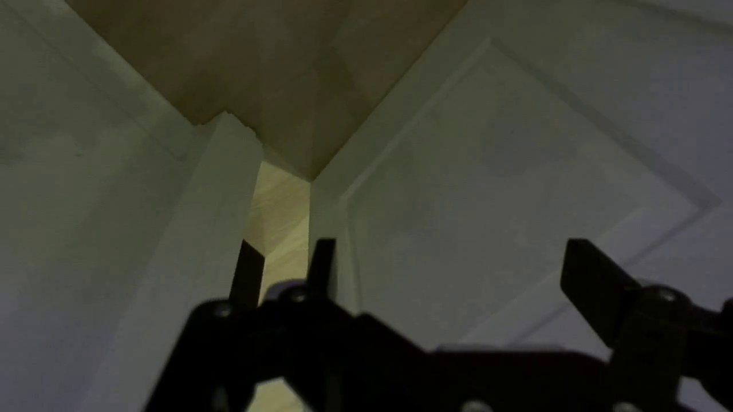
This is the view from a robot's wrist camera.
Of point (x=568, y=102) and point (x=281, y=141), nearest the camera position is point (x=568, y=102).
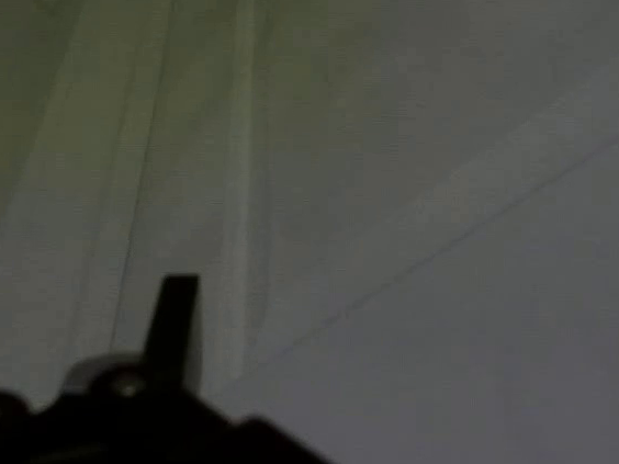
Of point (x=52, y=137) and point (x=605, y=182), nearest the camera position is point (x=605, y=182).
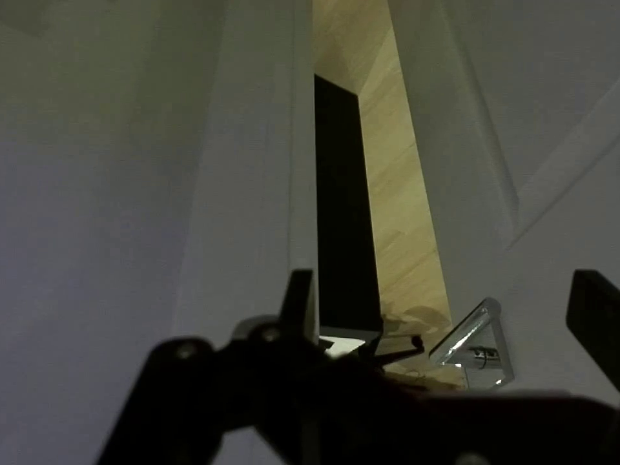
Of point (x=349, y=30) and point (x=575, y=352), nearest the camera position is point (x=575, y=352).
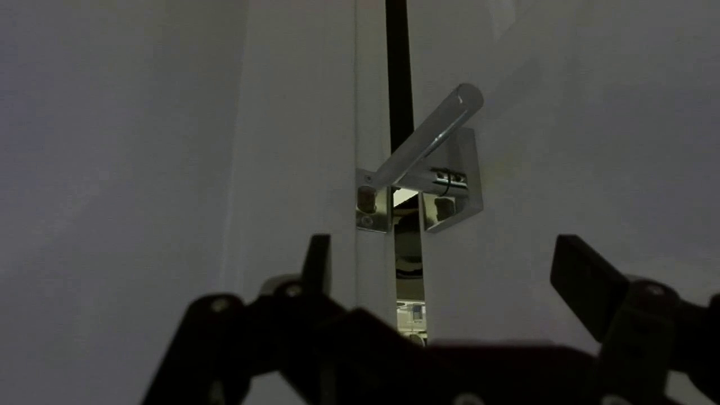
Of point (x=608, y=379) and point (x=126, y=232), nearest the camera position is point (x=608, y=379).
